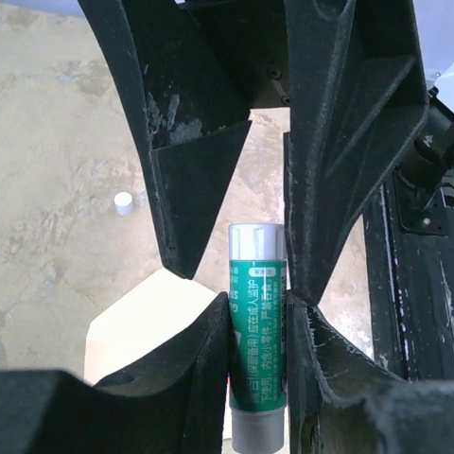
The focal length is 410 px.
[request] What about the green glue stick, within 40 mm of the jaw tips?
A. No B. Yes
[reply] B.
